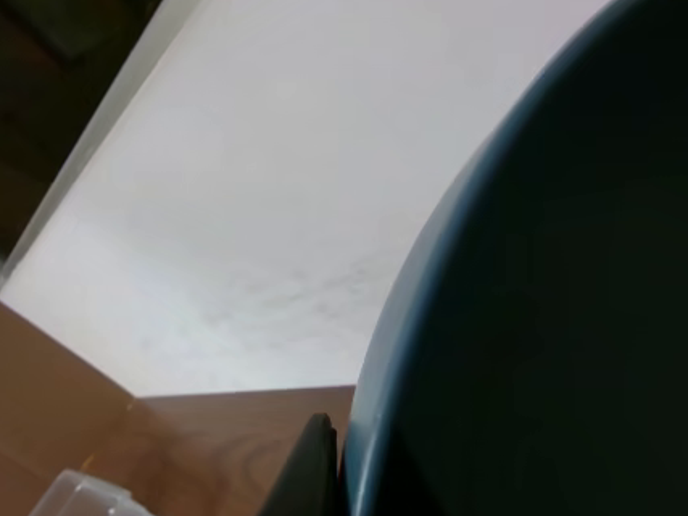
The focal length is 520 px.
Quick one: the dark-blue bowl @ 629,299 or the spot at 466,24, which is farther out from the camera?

spot at 466,24

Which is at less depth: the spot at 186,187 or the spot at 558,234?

spot at 558,234

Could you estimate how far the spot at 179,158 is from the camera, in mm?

407

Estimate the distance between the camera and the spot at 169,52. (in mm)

328

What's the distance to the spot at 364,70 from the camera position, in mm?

277

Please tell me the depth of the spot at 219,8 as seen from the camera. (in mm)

288

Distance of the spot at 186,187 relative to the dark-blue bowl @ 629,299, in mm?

378

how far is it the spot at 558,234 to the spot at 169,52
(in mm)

296

